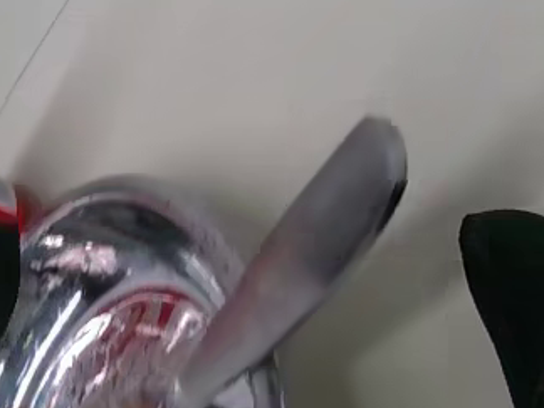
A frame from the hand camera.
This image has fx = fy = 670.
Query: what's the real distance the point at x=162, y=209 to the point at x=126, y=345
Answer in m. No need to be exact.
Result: Approximately 0.04 metres.
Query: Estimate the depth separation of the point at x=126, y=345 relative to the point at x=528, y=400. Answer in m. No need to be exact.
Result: Approximately 0.08 metres.
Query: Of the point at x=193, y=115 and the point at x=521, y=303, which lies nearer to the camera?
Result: The point at x=521, y=303.
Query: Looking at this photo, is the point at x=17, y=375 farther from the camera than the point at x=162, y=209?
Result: Yep.
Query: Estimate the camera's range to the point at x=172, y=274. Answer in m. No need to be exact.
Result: Approximately 0.15 metres.
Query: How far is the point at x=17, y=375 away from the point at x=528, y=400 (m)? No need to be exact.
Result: Approximately 0.15 metres.
